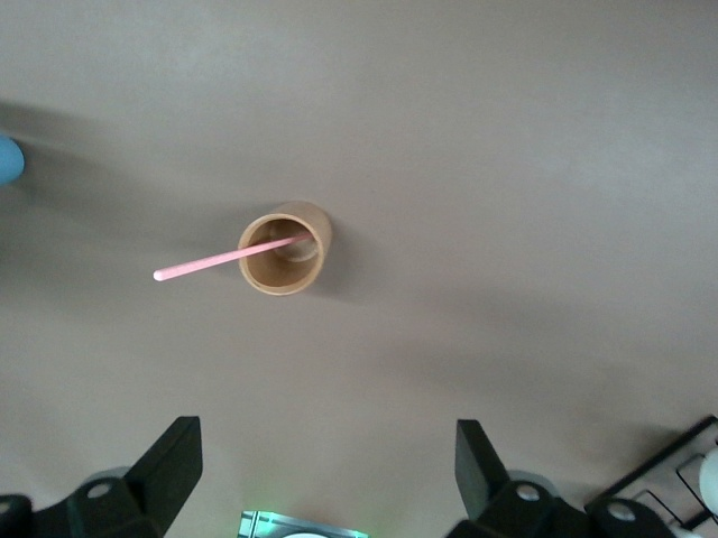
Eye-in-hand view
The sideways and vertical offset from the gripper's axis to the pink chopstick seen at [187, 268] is 127 mm left and 40 mm up.
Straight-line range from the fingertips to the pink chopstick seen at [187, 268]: 233 mm.
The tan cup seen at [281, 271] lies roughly 342 mm from the fingertips.
